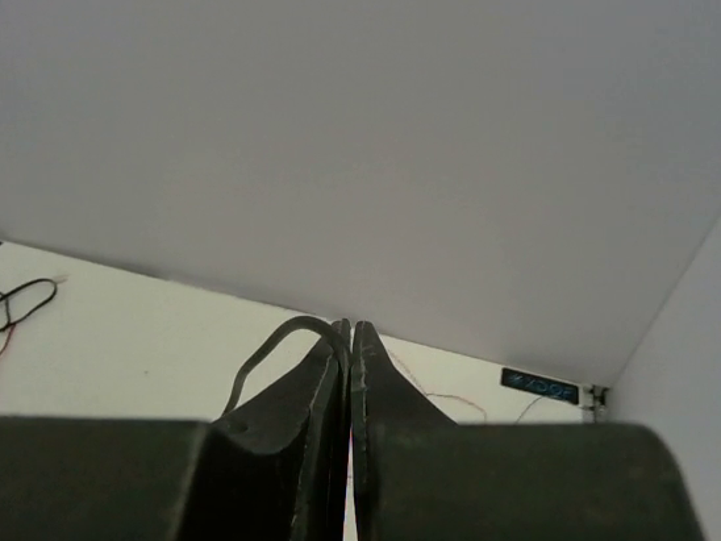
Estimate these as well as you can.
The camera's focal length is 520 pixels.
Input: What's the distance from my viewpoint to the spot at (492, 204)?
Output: 59.5 centimetres
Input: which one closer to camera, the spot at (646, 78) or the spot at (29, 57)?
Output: the spot at (646, 78)
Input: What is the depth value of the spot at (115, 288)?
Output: 83.8 centimetres
